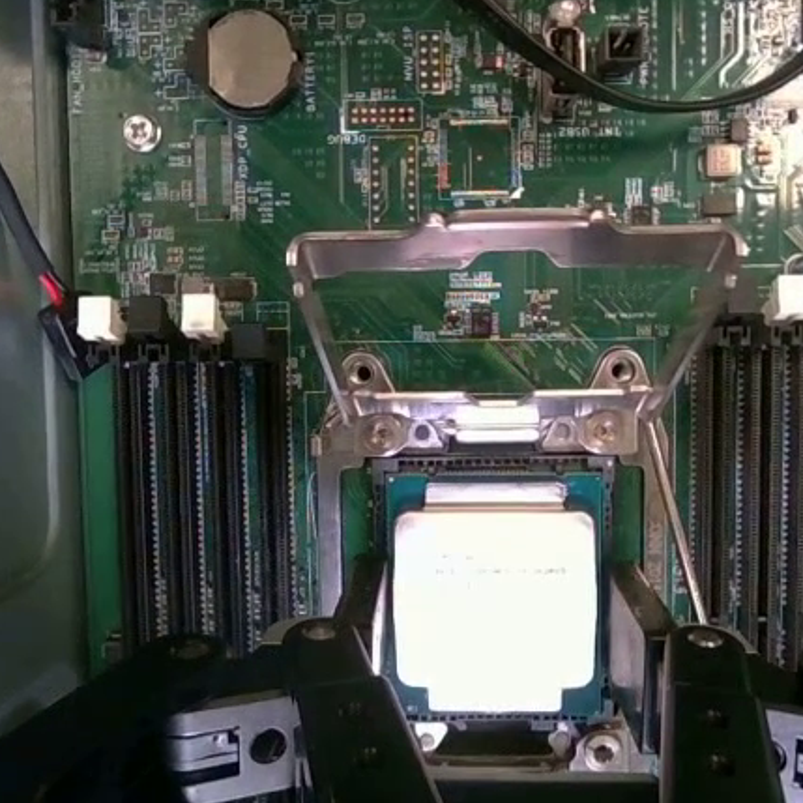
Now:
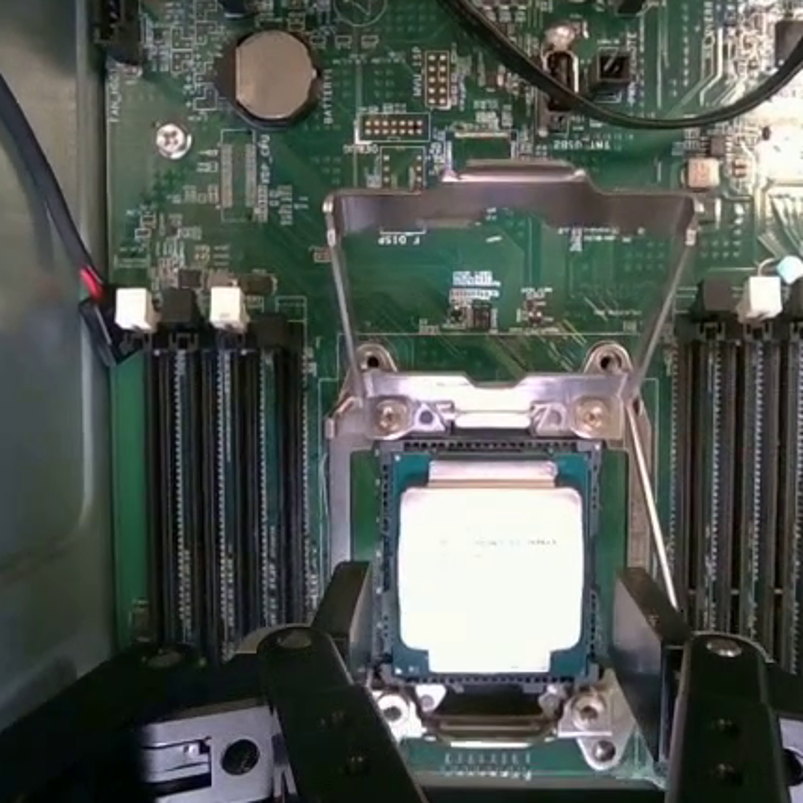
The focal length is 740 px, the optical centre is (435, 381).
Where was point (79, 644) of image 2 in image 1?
[49, 680]
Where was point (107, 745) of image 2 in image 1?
on the gripper
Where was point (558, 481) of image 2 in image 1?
[568, 504]
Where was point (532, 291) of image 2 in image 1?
[536, 292]
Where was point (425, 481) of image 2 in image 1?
[422, 505]
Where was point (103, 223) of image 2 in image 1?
[67, 224]
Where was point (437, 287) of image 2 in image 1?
[432, 290]
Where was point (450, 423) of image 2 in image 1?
[448, 439]
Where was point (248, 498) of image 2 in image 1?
[229, 522]
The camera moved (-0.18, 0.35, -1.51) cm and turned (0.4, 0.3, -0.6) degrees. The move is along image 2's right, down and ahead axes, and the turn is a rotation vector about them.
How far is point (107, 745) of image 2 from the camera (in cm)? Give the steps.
Same point in image 1: it moves with the camera, so can't triangulate
Depth ≈ 8.2 cm
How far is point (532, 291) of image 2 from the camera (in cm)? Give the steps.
Same point in image 1: (536, 292)
Lens distortion: small
Without the rotation = (536, 292) rotated by (-0.4, -0.3, 0.6) degrees = (533, 298)
Shift in y = 298 - 291 = 7 px, too small to triangulate
Depth ≈ 17.6 cm
